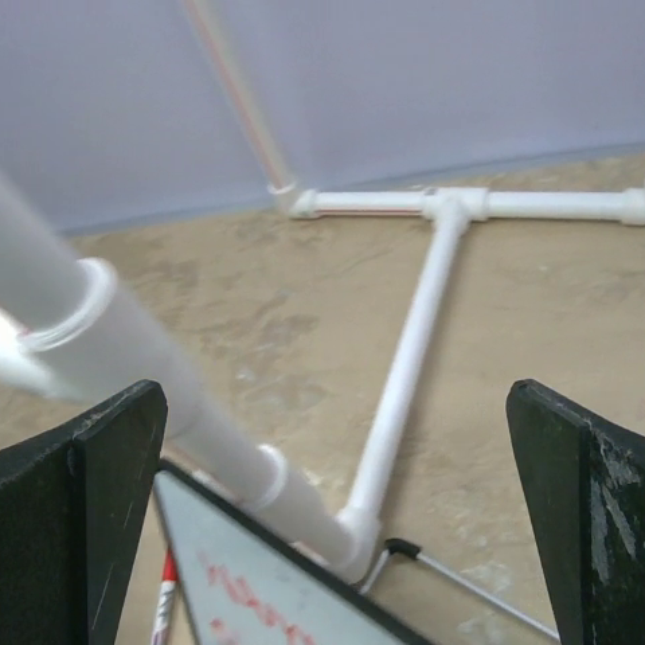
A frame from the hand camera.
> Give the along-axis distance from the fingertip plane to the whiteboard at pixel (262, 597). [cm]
1.0 cm
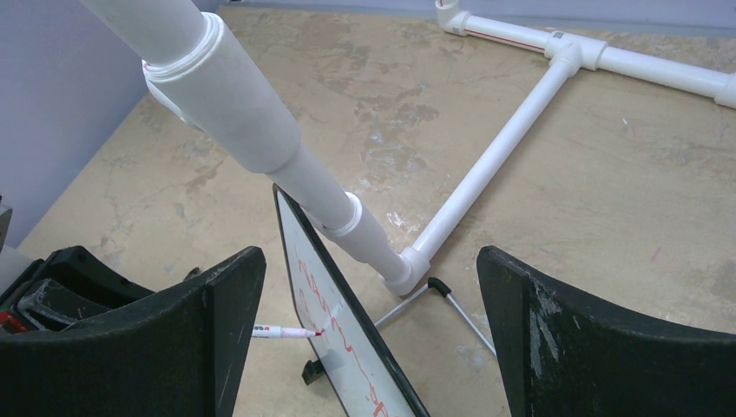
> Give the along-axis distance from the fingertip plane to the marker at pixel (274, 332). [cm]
5.6 cm
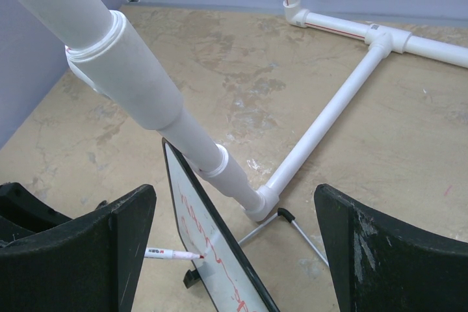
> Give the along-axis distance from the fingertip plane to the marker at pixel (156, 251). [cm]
4.4 cm
